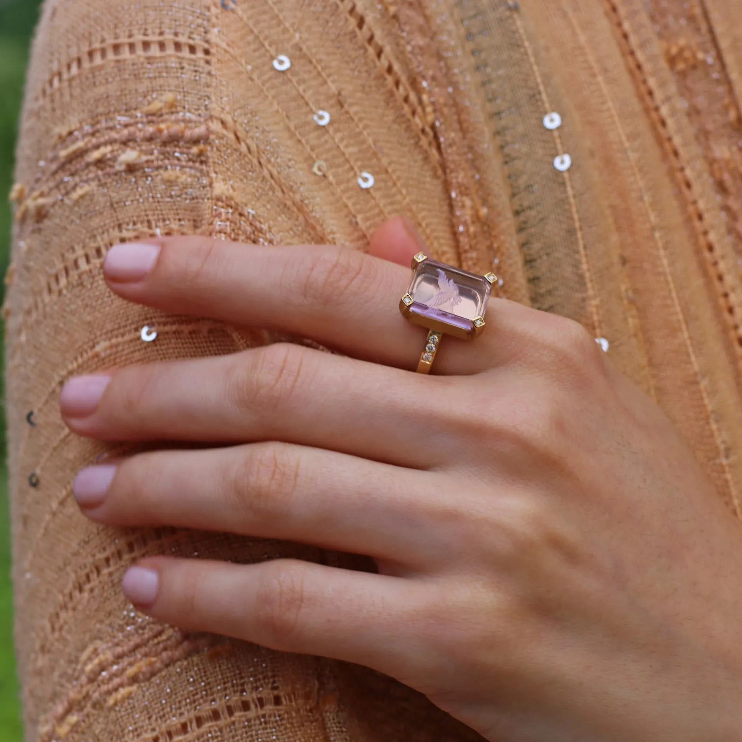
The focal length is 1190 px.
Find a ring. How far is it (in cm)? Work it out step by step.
Pixel: (445, 302)
Edges: (429, 372), (452, 265)
Size in the image = √((452 − 429)² + (372 − 265)²) = 109 px
Actual size ≈ 2.2 cm
Depth = focal length × actual size / size in the image = 1190 × 2.2 / 109 = 24.0 cm
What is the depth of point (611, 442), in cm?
24.9
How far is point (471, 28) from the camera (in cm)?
28.7
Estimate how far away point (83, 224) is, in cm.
25.7
